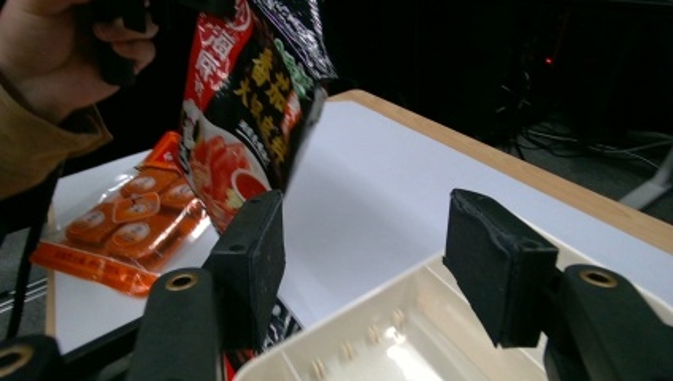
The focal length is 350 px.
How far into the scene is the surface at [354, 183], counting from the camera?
~45.6 cm
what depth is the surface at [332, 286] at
~32.7 cm
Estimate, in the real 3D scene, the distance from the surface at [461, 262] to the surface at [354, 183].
~36.7 cm
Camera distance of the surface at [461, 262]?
~9.0 cm
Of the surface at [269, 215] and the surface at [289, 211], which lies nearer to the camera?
the surface at [269, 215]
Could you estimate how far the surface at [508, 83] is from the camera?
~164.8 cm
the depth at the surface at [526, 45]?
~169.0 cm
